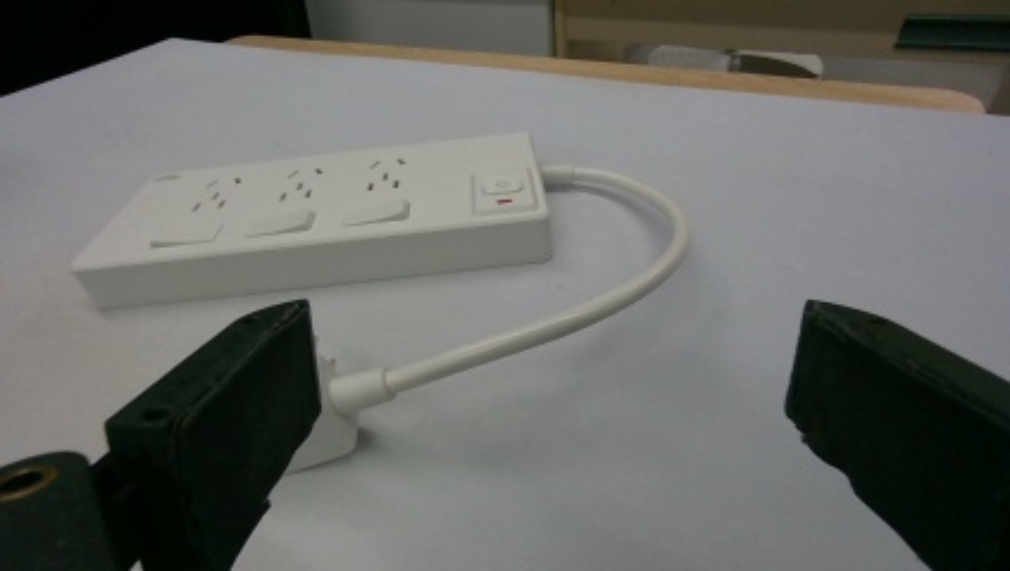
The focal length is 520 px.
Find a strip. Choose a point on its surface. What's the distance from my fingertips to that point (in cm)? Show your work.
Where the fingertips would meet: pixel (545, 315), depth: about 11.2 cm
Strip: pixel (322, 215), depth: about 23.8 cm
Ahead = object depth - fingertip depth = 23.8 - 11.2 = 12.6 cm
Right of the fingertips: about -9.2 cm
Down from the fingertips: about -3.9 cm
Distance = sqrt(ahead^2 + right^2 + down^2) = sqrt(12.6^2 + (-9.2)^2 + (-3.9)^2) = 16.1 cm
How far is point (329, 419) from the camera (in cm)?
15.4
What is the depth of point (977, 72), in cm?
124.7
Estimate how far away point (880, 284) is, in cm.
20.5
